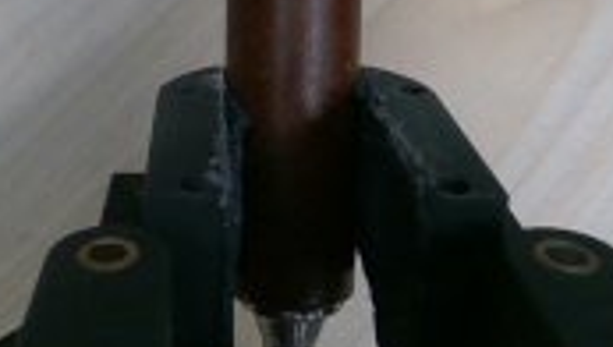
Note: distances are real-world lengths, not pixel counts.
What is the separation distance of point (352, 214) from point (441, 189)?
0.071ft

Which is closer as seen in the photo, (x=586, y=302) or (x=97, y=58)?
(x=586, y=302)

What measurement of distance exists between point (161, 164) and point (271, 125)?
18 mm

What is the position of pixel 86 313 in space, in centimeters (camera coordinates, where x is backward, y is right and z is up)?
(-6.4, -1.8, -1.1)

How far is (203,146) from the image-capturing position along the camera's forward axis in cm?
8.3

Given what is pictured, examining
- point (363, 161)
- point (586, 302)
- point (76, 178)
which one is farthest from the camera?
point (76, 178)

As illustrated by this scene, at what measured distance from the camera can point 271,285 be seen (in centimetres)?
9.7

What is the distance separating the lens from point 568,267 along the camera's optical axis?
2.91 inches

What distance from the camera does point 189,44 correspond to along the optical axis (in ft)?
0.461

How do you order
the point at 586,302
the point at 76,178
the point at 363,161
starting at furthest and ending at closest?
the point at 76,178
the point at 363,161
the point at 586,302

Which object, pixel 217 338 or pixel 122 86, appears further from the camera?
pixel 122 86

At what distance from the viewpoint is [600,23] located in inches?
6.05

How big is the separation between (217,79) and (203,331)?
35 millimetres

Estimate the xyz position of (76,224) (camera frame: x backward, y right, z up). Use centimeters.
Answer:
(-13.7, -4.2, -0.9)

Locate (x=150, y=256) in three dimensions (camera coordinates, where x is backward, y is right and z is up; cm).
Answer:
(-7.1, -1.5, -0.8)

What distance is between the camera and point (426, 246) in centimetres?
7.8

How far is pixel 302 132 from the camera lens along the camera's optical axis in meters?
0.094

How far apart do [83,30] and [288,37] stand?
61 millimetres

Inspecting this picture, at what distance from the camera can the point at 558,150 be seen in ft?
0.499

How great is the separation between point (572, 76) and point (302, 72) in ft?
0.259

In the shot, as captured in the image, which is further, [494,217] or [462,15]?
[462,15]

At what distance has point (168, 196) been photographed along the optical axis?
0.075 metres
